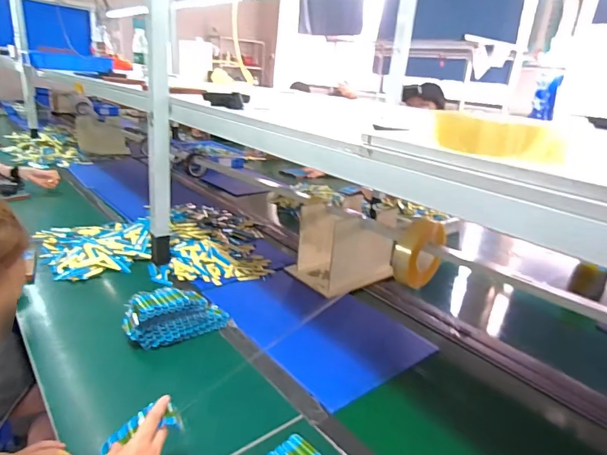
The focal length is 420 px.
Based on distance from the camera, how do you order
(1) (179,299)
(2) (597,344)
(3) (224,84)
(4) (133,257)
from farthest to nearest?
(3) (224,84)
(2) (597,344)
(4) (133,257)
(1) (179,299)

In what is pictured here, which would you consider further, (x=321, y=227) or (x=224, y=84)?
(x=224, y=84)

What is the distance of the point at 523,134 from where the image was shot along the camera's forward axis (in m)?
0.508

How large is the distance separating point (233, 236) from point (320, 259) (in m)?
0.326

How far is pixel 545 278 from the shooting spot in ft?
4.554

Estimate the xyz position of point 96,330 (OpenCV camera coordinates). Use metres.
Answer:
(-0.541, 0.270, 1.085)

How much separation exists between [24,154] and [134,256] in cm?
155.8

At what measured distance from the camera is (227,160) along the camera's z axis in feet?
8.032

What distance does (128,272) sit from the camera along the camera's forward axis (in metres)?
1.154

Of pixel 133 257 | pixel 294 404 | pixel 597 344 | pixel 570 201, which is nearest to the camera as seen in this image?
pixel 570 201

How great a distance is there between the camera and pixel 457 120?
0.521 metres

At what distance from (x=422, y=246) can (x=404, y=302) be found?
0.752 ft

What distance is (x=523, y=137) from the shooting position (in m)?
0.510

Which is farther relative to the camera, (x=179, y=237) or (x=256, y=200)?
(x=256, y=200)

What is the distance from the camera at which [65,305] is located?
109.3 centimetres

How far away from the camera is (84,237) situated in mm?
1251

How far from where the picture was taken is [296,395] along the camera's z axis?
762 mm

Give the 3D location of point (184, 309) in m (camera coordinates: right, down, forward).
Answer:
(-0.255, 0.176, 0.892)

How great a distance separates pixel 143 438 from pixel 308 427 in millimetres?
279

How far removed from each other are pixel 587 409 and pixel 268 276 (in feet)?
2.584

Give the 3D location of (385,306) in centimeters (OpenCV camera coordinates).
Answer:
(21.9, 21.1, 113.3)

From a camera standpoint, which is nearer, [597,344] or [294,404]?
[294,404]

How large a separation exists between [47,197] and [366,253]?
1412mm
